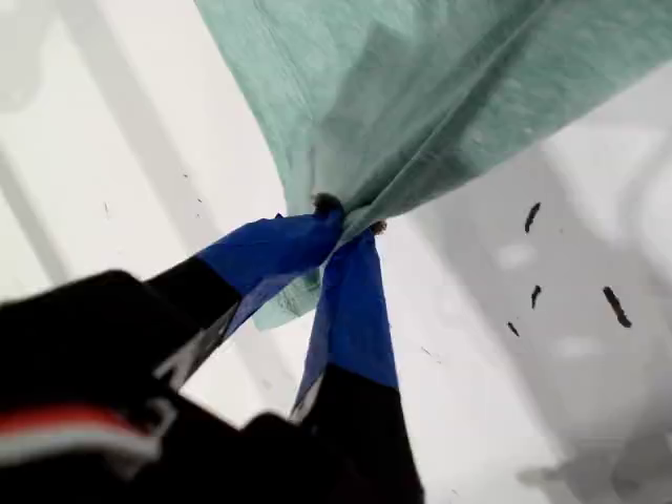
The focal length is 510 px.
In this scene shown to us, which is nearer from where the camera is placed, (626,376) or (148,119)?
(626,376)

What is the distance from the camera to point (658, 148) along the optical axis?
0.15m

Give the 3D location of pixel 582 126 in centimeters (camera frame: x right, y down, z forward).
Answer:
(7.3, -3.7, 15.2)

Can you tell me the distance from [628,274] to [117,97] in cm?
24.3

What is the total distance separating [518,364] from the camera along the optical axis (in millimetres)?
206

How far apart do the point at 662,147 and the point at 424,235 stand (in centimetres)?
8.3

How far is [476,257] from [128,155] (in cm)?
19.4

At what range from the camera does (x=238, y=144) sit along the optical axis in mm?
234

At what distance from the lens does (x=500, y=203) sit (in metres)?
0.18

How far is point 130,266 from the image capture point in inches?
13.16

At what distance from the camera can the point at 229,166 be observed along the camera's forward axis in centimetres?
24.5

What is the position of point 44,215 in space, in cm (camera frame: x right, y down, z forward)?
(-20.1, -2.6, 36.3)

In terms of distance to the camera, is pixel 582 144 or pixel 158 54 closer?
pixel 582 144

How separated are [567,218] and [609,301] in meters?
0.03

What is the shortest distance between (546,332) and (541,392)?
0.097 ft

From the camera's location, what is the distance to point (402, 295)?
0.22 meters

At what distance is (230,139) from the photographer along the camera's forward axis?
236 mm

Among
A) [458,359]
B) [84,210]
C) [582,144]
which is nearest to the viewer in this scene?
[582,144]

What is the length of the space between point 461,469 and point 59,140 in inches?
11.46

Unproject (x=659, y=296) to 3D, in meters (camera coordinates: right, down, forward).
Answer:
(0.102, 0.014, 0.163)

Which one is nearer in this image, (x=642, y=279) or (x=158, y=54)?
(x=642, y=279)

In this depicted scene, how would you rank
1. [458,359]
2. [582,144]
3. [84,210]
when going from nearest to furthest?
[582,144], [458,359], [84,210]

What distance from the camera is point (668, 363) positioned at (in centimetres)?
17.1
